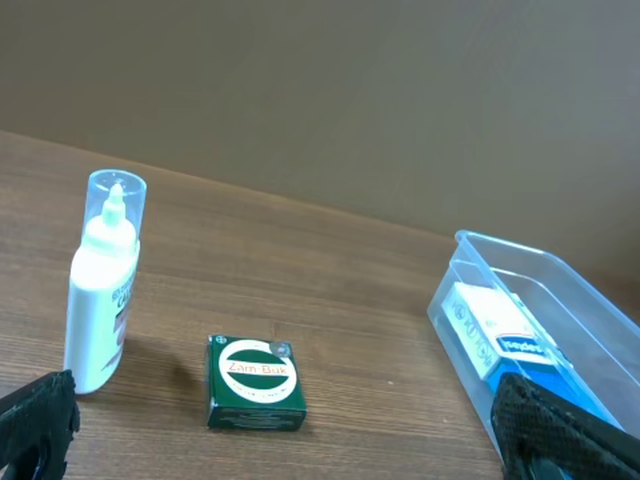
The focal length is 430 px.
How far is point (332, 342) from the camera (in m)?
0.391
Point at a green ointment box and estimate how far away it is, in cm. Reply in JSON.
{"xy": [252, 371], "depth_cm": 29.5}
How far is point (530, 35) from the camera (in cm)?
54.4
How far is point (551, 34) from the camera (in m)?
0.545
